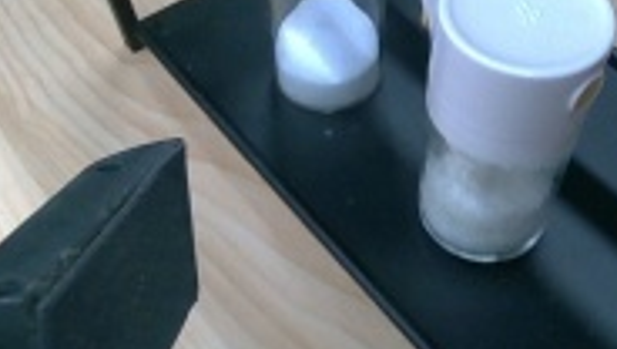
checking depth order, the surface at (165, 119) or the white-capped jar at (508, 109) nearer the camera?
The white-capped jar at (508, 109) is closer.
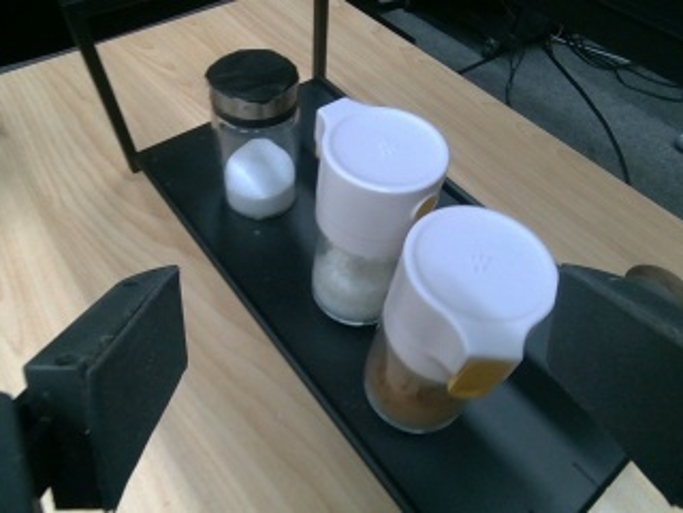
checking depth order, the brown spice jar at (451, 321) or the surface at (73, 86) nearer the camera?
The brown spice jar at (451, 321) is closer.
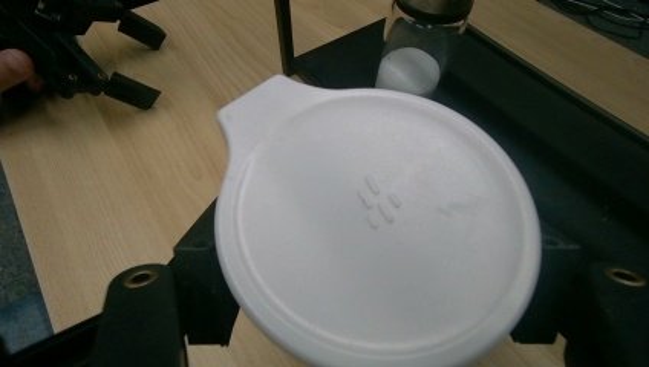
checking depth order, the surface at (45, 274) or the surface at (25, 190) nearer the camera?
The surface at (45, 274) is closer.
